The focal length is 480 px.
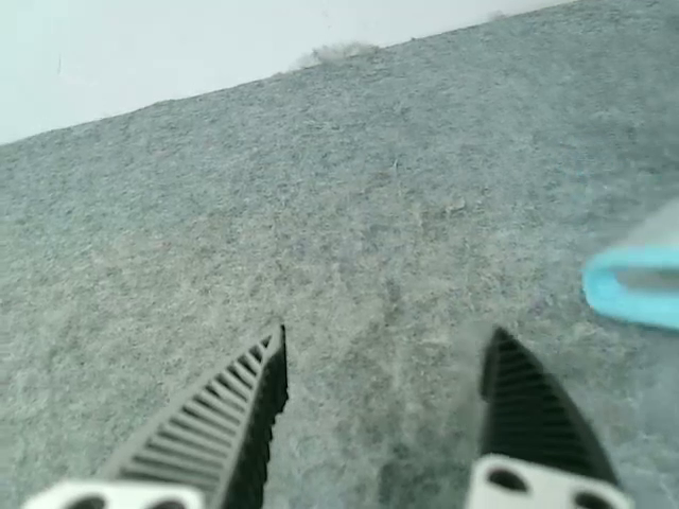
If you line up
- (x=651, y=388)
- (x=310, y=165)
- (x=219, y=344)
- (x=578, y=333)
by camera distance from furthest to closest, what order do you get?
1. (x=310, y=165)
2. (x=219, y=344)
3. (x=578, y=333)
4. (x=651, y=388)

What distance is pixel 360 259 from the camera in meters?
0.27

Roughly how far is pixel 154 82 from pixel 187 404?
1.402 ft

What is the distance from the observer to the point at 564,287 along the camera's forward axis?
23.5 cm

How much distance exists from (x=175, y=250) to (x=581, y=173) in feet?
0.83

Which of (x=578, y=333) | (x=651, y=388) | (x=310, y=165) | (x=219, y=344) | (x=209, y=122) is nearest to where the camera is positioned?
(x=651, y=388)

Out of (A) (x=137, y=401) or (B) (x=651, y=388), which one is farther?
(A) (x=137, y=401)

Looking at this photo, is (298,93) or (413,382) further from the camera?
(298,93)

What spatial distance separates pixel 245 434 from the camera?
0.09m

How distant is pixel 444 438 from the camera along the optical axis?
195 mm

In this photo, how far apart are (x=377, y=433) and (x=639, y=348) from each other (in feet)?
0.39

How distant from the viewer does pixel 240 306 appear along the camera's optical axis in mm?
264

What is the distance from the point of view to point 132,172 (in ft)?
1.24

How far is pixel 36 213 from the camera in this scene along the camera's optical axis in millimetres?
363

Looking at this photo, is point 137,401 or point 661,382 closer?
point 661,382

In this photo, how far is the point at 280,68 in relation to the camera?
0.46m

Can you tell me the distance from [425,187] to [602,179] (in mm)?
101

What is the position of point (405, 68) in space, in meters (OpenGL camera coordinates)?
(0.060, 0.163, -0.417)

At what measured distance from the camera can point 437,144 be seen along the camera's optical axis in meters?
0.33

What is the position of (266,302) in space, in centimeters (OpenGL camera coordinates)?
(-3.9, -2.6, -26.2)

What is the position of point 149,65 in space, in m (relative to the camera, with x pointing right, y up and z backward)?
(-0.171, 0.173, -0.438)

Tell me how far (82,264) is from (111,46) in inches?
8.81

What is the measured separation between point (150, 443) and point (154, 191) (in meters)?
0.30
